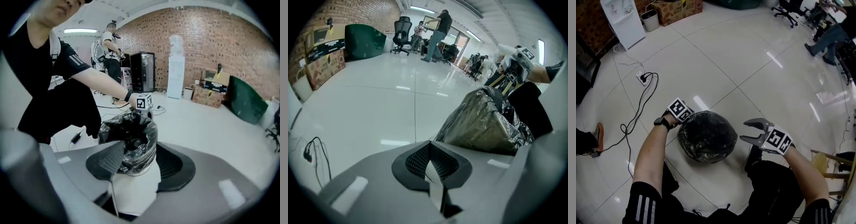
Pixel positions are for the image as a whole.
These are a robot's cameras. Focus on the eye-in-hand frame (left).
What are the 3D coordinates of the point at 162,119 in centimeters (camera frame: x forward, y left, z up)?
(77.1, -27.3, -12.3)

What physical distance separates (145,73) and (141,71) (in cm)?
12.1

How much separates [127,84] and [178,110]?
1755 millimetres

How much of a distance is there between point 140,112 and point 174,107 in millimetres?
867

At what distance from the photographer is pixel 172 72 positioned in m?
1.130

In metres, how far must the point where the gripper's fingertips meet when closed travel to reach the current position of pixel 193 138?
0.667

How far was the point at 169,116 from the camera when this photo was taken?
802 millimetres

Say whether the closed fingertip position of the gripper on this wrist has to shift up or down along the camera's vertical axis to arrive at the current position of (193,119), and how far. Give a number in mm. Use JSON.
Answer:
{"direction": "down", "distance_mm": 77}

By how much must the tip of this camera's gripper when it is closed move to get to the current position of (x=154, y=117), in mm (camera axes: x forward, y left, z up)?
(706, -191, -52)

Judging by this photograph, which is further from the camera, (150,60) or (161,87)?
(161,87)

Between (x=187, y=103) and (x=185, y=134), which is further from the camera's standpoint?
(x=187, y=103)

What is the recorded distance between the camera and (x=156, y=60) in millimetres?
1529

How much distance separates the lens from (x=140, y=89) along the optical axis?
71.34 inches

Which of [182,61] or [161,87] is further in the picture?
[161,87]

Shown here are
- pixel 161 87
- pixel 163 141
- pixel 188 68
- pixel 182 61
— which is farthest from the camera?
pixel 161 87

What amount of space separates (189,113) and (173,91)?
0.647 m

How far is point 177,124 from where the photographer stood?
2.207 feet

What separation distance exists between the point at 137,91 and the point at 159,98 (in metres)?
0.758

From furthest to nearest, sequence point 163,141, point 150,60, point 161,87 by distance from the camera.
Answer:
1. point 161,87
2. point 150,60
3. point 163,141

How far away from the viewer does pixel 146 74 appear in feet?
5.245

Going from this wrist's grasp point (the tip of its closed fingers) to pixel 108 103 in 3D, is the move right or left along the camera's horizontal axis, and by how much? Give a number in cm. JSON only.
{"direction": "left", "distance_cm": 66.5}

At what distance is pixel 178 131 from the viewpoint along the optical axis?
1.912ft

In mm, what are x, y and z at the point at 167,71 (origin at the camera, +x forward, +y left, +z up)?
(1521, -718, 1000)

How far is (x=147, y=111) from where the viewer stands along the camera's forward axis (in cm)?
38.3

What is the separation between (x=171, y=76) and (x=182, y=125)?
102.7 centimetres

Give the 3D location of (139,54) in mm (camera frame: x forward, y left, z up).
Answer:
(1314, 16, 1325)

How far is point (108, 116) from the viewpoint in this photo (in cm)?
90.3
